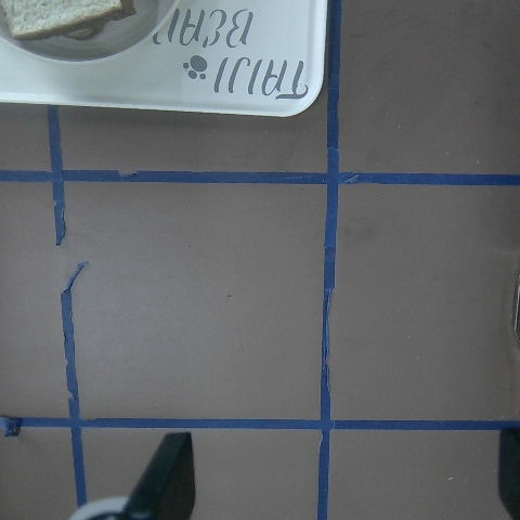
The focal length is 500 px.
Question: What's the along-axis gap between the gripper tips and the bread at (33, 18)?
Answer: It's 25.6 cm.

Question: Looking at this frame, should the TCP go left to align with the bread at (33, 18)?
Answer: yes

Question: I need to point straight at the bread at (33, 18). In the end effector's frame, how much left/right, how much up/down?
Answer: Go 22.6 cm to the left and 21.9 cm up.

